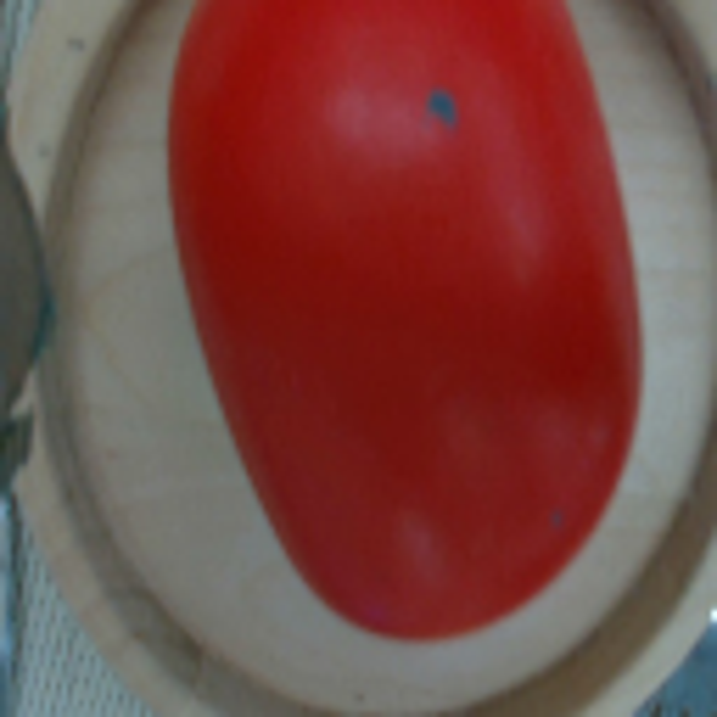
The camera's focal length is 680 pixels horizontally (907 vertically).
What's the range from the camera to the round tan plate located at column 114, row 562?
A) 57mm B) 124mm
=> B
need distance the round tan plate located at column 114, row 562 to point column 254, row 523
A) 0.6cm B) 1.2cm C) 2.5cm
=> C
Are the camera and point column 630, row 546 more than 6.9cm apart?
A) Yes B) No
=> A
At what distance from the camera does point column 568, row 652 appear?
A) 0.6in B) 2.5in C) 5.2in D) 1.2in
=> C
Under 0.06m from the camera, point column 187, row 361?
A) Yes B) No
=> B
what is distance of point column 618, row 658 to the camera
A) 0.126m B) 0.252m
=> A
